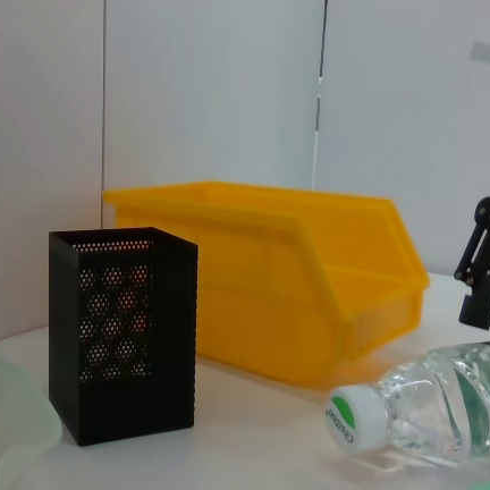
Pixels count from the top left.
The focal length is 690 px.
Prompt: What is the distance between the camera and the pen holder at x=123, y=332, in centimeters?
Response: 37.7 cm

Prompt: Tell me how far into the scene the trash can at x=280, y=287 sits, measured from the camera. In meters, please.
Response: 0.451 m

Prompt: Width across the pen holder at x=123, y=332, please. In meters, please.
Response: 0.090 m

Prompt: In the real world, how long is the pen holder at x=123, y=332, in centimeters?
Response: 12.7 cm

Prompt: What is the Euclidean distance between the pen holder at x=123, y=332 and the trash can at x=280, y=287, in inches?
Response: 4.9 in

